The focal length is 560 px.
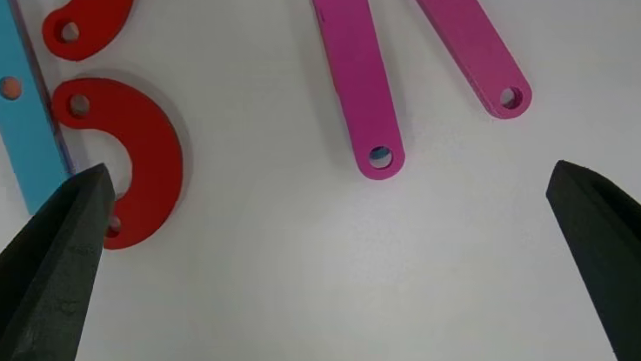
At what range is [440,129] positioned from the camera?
24.0cm

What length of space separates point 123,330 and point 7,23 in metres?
0.136

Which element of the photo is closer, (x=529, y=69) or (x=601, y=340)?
(x=529, y=69)

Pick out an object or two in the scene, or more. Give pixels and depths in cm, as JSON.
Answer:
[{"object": "blue strip", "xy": [3, 69], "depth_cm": 21.2}]

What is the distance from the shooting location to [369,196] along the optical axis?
243 millimetres

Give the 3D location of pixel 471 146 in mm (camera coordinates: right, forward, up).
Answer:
(64, 242, 14)

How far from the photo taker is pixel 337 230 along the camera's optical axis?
0.245 metres

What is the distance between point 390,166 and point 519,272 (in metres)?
0.080

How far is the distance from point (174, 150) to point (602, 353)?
216 millimetres

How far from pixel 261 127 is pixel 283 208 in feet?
0.118

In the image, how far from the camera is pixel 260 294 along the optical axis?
24.8cm

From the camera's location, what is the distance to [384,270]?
0.250m

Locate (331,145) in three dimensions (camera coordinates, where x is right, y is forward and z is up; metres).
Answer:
(0.005, 0.238, 0.014)

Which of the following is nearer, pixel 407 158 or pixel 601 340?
pixel 407 158

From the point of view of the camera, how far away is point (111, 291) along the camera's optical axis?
0.796 feet

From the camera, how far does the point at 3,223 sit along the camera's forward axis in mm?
234

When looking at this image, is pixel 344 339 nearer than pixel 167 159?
No

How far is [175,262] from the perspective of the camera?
24.2 cm
